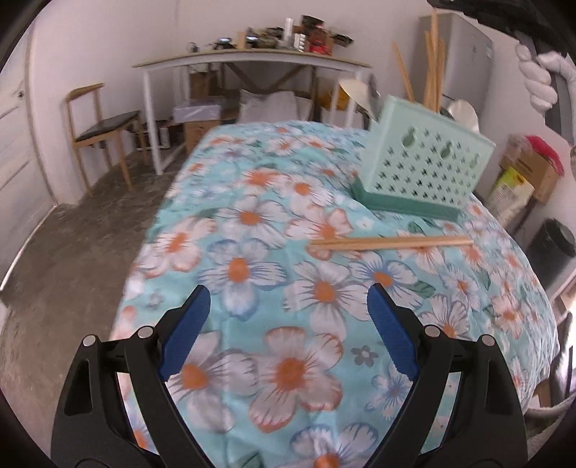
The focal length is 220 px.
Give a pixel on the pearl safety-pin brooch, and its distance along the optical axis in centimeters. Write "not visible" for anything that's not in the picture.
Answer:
not visible
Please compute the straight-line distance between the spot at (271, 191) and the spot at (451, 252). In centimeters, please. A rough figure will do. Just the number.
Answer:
22
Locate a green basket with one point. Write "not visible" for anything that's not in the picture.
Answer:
(428, 169)
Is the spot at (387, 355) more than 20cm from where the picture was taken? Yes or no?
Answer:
No
